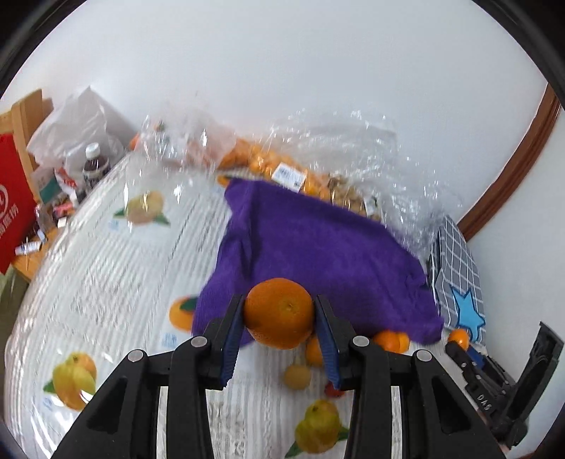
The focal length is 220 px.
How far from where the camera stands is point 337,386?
6.7cm

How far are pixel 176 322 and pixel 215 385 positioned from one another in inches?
5.79

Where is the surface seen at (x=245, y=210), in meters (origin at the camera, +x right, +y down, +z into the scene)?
(-0.043, -0.044, 0.273)

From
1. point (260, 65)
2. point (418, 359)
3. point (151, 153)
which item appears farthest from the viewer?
point (260, 65)

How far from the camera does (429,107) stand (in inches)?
12.99

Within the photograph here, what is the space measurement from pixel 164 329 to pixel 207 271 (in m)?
0.085

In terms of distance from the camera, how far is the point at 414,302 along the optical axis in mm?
318

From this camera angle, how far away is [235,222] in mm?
237

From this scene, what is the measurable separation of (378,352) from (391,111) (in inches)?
19.25

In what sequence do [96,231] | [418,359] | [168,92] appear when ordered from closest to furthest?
[418,359] → [96,231] → [168,92]

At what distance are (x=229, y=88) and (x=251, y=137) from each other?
121 millimetres

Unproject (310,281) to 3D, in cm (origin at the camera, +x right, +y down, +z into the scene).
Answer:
(4.1, 4.8, 27.8)

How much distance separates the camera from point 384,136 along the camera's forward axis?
0.396 metres

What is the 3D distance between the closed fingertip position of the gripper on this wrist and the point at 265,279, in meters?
0.127

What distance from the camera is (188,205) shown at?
292 millimetres

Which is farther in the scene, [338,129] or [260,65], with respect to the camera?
[338,129]

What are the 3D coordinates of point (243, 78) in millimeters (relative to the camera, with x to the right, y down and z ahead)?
(-70, -330, 335)

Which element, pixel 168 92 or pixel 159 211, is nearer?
pixel 159 211

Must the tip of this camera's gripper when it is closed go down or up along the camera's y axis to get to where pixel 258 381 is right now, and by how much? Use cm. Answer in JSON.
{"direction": "down", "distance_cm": 9.6}

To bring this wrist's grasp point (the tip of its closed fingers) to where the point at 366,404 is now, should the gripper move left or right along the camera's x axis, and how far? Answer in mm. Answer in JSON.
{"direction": "right", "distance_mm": 26}

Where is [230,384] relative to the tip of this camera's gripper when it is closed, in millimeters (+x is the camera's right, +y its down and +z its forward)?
(-45, 95, 38)

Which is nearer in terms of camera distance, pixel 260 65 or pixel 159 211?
pixel 159 211

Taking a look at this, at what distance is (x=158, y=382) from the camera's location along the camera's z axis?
0.202ft

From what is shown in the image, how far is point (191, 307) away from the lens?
20.3 centimetres

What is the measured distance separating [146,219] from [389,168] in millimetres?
442

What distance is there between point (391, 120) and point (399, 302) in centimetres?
38.0

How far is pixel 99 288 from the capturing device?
17.2cm
